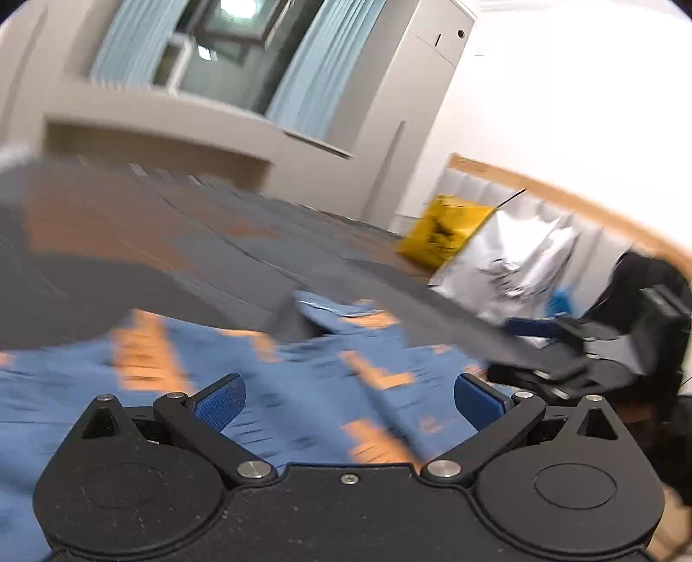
(1) Does point [369, 23] fall at a range of less than 10 feet from the camera?
Solution: Yes
(2) So how far away from us is point [137, 125] in this picture?
Solution: 3.9 feet
(3) How far away from the viewer does point [266, 314] sit?
Solution: 1.2 feet
(4) How far is point [247, 193] to point [122, 156]?
Solution: 3.5 feet
(5) In the actual world, point [266, 314] is how far from point [238, 50]?
Solution: 8.3 feet
(6) Depth reading at point [122, 156]?
Solution: 4.6 feet
